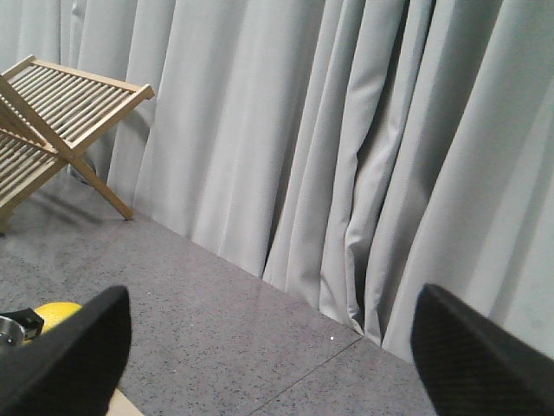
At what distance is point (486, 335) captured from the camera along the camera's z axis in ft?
0.29

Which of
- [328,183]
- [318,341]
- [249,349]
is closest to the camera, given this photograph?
[249,349]

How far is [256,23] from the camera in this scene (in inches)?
28.54

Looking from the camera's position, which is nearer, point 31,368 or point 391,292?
point 31,368

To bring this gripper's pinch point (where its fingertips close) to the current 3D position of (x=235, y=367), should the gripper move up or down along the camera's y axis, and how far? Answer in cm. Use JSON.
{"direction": "down", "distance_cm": 16.2}

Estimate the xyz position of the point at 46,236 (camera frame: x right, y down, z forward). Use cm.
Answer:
(-39.5, 6.3, 72.2)

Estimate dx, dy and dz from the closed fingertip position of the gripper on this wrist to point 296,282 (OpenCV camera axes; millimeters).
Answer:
(26, 104, 568)

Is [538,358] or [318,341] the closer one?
[538,358]

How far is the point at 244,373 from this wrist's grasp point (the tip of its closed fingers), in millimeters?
403

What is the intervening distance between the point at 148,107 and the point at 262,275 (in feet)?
1.38

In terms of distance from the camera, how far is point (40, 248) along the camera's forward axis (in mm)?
674

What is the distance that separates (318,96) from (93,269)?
426 mm

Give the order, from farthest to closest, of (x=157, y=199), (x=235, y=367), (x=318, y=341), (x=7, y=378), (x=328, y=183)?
(x=157, y=199) > (x=328, y=183) > (x=318, y=341) > (x=235, y=367) > (x=7, y=378)

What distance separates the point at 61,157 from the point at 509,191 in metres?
0.68

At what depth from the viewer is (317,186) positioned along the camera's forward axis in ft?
2.12

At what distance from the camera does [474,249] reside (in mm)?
550

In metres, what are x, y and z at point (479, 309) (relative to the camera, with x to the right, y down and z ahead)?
(0.257, 0.143, 0.552)

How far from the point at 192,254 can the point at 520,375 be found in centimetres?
73.3

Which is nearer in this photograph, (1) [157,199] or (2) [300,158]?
(2) [300,158]

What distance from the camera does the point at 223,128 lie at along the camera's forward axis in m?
0.81

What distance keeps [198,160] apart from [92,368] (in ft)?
2.48

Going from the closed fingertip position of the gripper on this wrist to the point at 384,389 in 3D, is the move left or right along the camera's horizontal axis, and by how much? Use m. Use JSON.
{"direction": "right", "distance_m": 0.125}

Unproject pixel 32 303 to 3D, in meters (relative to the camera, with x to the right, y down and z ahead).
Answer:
(-0.305, 0.129, 0.527)

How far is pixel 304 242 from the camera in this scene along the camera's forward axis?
666mm

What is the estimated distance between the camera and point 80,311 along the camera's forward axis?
0.10m

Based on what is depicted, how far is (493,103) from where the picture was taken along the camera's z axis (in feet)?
1.66

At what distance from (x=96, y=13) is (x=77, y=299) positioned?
676 millimetres
